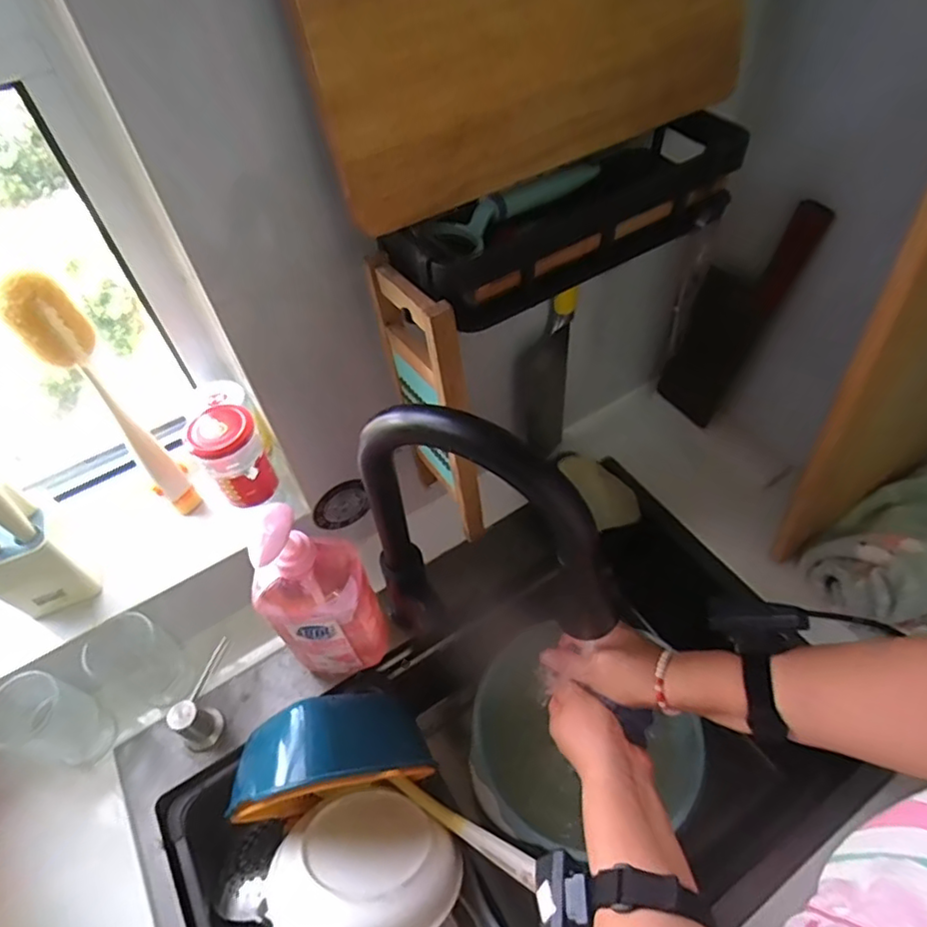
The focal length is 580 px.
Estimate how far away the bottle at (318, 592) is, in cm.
54.8
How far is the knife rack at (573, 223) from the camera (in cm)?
46.5
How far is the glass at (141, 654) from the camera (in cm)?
62.4
